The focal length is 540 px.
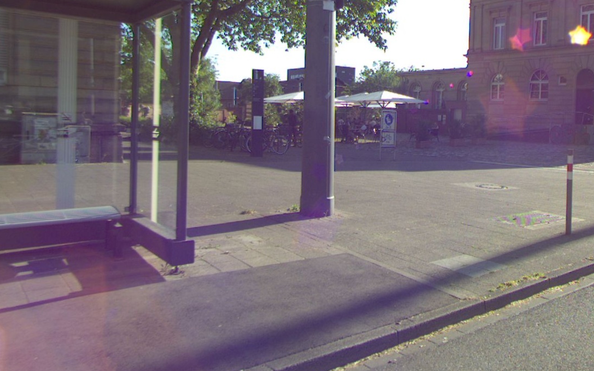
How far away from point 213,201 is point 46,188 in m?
2.84

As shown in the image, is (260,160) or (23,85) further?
(260,160)

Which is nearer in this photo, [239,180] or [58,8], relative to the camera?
[58,8]

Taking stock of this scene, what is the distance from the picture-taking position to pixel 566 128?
2987 cm

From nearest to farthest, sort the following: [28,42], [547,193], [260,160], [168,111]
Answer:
[547,193]
[28,42]
[260,160]
[168,111]

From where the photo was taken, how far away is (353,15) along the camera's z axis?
856 inches

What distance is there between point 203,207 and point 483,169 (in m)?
9.68

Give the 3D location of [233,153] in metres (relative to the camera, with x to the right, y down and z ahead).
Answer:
(-1.99, -1.02, 18.07)

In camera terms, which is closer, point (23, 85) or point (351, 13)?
point (23, 85)

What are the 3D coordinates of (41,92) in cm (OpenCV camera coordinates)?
(-567, -206, 1301)

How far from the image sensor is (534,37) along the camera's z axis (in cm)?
3324

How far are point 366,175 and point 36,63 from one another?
774 centimetres

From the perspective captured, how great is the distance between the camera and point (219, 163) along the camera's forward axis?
14.1m

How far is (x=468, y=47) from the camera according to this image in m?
37.8

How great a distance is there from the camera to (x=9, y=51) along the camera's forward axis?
12659 millimetres

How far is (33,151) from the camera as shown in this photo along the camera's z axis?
1270 centimetres

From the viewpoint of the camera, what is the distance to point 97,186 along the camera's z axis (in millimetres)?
9779

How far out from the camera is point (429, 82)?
4893cm

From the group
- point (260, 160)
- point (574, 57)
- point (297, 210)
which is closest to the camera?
point (297, 210)

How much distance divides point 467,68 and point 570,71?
327 inches

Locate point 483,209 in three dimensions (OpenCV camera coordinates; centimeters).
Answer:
(292, 38, 824)

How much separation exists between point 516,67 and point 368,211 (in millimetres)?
30808

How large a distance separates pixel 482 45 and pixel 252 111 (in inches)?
996
